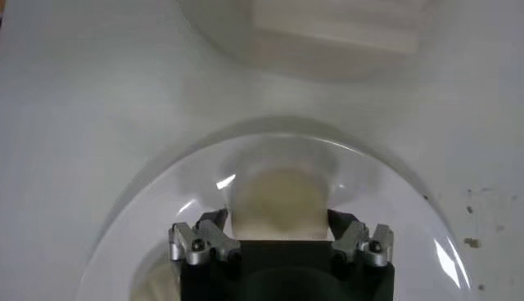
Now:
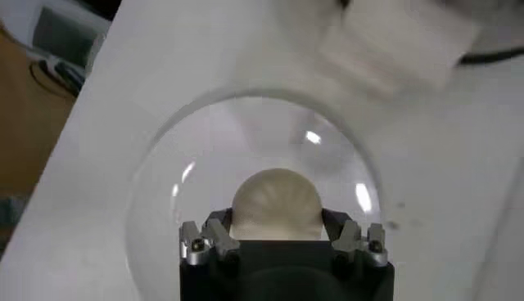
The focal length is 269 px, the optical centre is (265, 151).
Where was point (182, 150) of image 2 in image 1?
[132, 267]
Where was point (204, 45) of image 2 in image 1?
[117, 108]
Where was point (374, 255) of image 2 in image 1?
on the gripper
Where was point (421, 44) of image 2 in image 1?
out of view
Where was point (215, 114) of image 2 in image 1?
[159, 196]
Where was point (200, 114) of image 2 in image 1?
[136, 204]
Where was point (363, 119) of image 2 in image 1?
[365, 118]
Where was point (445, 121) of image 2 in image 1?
[471, 75]
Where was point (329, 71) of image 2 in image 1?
[294, 75]
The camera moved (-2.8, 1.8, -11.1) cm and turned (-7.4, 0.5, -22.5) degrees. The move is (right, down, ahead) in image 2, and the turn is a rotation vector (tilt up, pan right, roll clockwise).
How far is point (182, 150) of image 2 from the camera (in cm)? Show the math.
Same point in image 1: (132, 267)
Lens distortion: small
With the camera's turn undone = (132, 267) rotated by (7.4, -0.5, 22.5) degrees = (107, 172)
Disparity in x = 107 - 182 = -75 px
Pixels from centre = 107 - 265 = -158 px
Depth = (focal length * move right - pixels from centre * move ahead) / disparity = (269 * (-2.8) - (-158) * (-11.1)) / (-75) = (-753.2 - 1753.8) / (-75) = -2507 / (-75) = 33.4 cm
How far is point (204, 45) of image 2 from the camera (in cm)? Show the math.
Same point in image 1: (117, 108)
Lens distortion: small
With the camera's turn undone = (117, 108) rotated by (7.4, -0.5, 22.5) degrees = (143, 15)
Disparity in x = 143 - 204 = -61 px
Pixels from centre = 143 - 265 = -122 px
Depth = (focal length * move right - pixels from centre * move ahead) / disparity = (269 * (-2.8) - (-122) * (-11.1)) / (-61) = (-753.2 - 1354.2) / (-61) = -2107.4 / (-61) = 34.5 cm
